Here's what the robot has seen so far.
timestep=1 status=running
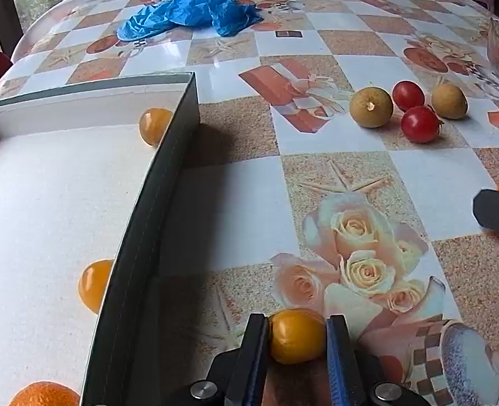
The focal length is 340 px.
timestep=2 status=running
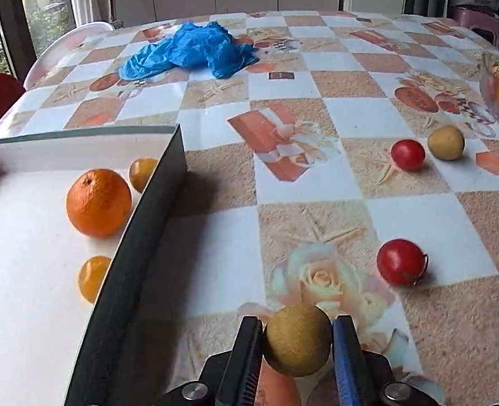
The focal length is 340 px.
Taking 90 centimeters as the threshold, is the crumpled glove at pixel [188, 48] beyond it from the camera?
Nope.
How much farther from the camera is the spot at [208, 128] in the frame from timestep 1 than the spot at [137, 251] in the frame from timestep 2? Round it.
5 centimeters.
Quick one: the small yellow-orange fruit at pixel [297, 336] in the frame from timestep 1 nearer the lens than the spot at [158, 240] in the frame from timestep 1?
Yep.
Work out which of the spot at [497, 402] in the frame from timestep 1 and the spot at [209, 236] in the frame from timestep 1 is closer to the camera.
The spot at [497, 402] in the frame from timestep 1.
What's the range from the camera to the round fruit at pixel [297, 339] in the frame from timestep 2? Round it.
10 centimeters.
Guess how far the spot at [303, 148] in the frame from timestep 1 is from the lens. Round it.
19 centimeters.
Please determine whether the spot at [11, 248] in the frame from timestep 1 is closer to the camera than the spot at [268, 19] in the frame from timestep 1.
Yep.
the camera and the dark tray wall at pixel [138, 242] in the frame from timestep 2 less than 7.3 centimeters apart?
Nope.
